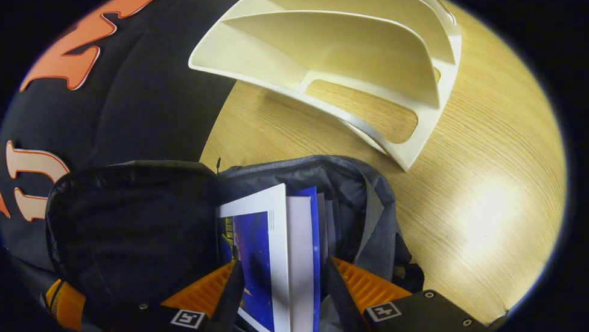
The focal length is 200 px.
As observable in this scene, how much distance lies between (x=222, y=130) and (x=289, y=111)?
22.5 centimetres

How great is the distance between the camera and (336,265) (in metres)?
0.11

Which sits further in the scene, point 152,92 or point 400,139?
point 152,92

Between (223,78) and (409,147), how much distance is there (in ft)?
1.62

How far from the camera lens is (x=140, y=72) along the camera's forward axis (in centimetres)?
28.5

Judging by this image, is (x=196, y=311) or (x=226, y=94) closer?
(x=196, y=311)

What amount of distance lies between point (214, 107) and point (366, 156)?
1.449 ft

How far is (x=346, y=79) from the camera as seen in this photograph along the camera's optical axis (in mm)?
242

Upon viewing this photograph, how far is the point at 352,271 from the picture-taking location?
0.10m

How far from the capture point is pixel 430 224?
14.4cm

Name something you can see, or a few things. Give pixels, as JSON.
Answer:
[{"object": "table", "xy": [492, 205]}, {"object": "bag", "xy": [130, 230]}]

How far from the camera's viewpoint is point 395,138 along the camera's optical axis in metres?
0.19

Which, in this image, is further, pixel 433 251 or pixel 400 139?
pixel 400 139

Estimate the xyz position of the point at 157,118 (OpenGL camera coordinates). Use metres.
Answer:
(-0.330, 0.144, -0.375)

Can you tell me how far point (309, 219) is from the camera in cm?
12.2

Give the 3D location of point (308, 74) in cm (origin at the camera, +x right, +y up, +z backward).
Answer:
(2.7, 17.4, -28.8)

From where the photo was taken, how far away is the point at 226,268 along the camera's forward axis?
11.2 centimetres

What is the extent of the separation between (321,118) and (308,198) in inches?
6.80
